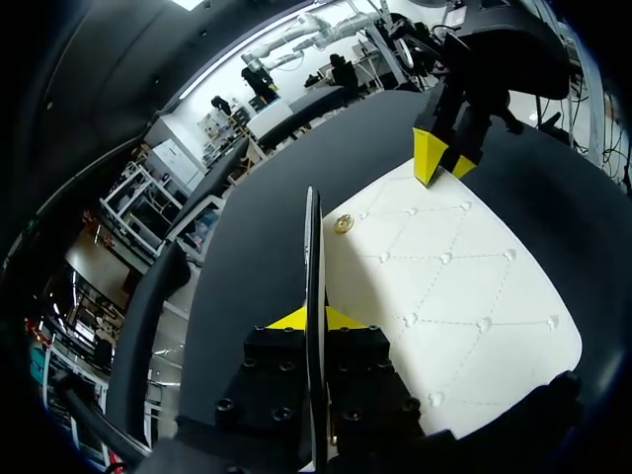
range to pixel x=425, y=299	10 centimetres.
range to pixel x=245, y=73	312 centimetres.
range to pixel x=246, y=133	450 centimetres.
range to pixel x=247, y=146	235 centimetres.
